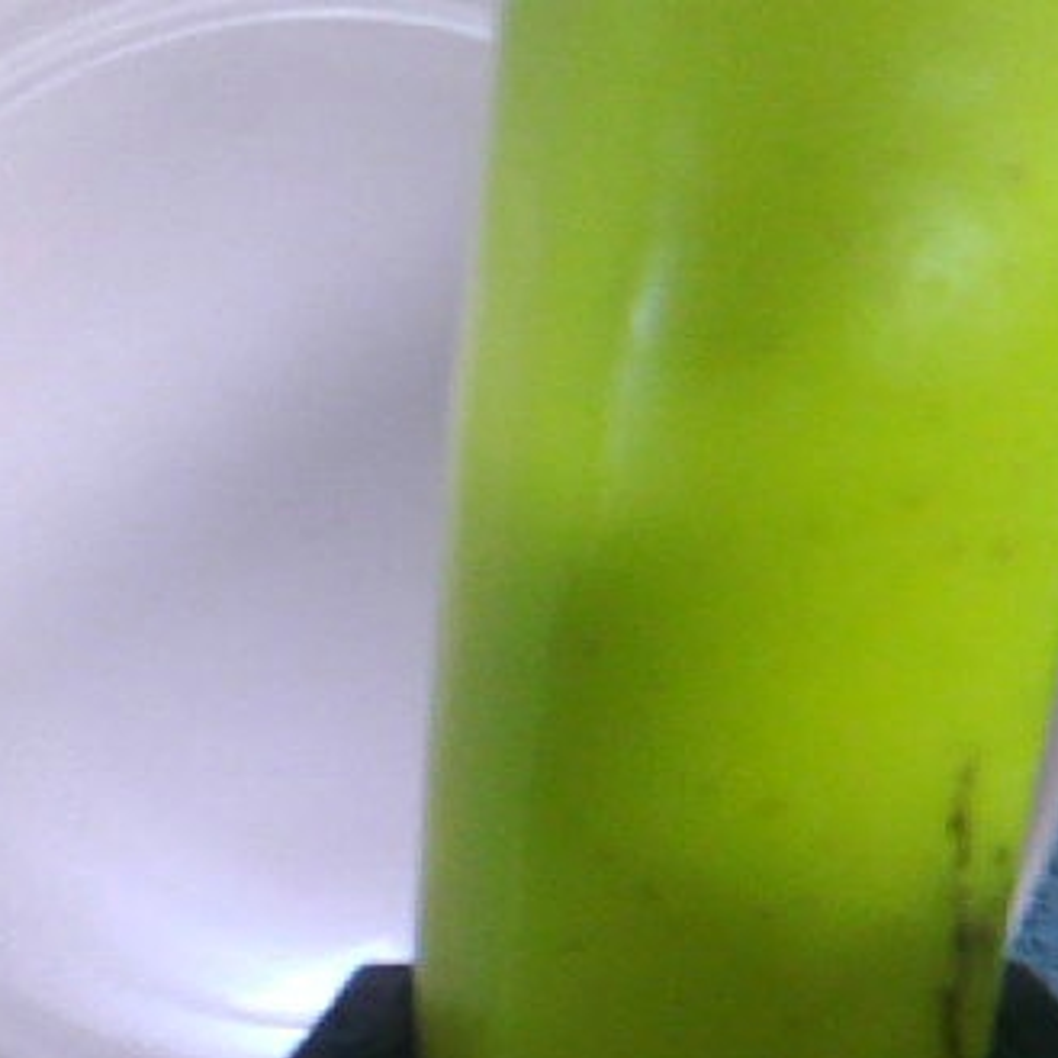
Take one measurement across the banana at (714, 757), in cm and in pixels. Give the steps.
True span: about 3.7 cm
Edges: (436, 725), (1033, 795)
Span in the image = sqrt((1033 - 436)^2 + (795 - 725)^2) = 601 px
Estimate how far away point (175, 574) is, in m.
0.212
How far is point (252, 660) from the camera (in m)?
0.213
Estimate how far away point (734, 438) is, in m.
0.084
